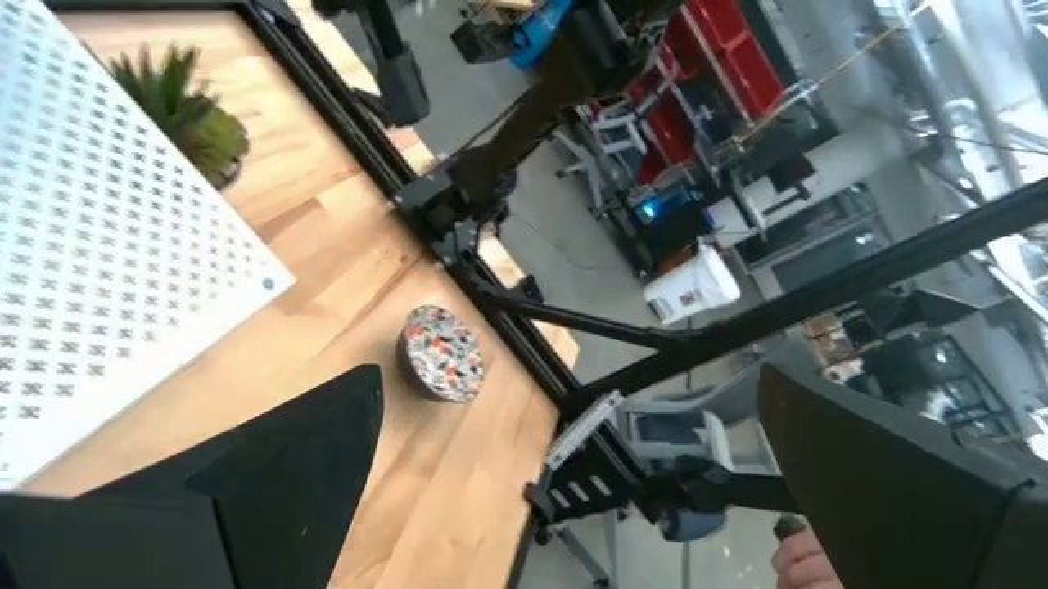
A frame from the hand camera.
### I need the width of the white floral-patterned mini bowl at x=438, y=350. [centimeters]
12.2 cm.

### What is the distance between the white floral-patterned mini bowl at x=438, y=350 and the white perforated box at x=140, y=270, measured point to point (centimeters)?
38.7 cm.

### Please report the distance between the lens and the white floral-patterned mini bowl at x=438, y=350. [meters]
0.668 m.

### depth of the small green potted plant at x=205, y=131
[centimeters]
46.0 cm.

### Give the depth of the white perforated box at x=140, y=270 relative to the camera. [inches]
12.1 in.

